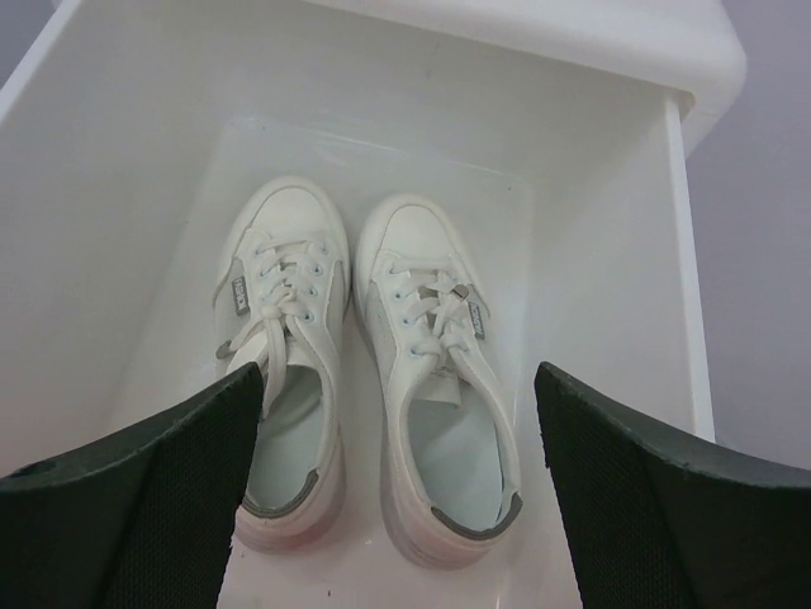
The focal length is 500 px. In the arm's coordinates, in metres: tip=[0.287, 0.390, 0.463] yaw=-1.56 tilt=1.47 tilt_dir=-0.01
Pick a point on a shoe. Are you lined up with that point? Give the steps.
Shoe: at (283, 275)
Spot straight below the gripper: (352, 510)
Gap right in the picture ≈ -0.050 m
Gap up in the picture ≈ 0.106 m
Picture right, in the arm's axes = (cos(yaw), sin(yaw)) = (cos(-1.56), sin(-1.56)) = (0.011, -1.000)
Picture up, in the arm's axes = (-sin(yaw), cos(yaw)) = (1.000, 0.011)
Move = gap right × picture right + gap up × picture up = -0.050 × (0.011, -1.000) + 0.106 × (1.000, 0.011) = (0.105, 0.051) m
Target = tip + move = (0.287, 0.390) + (0.105, 0.051) = (0.392, 0.441) m
Distance to move = √(0.105² + 0.051²) = 0.117 m
Lined up (within 0.02 m)? 0.117 ≥ 0.02, so no
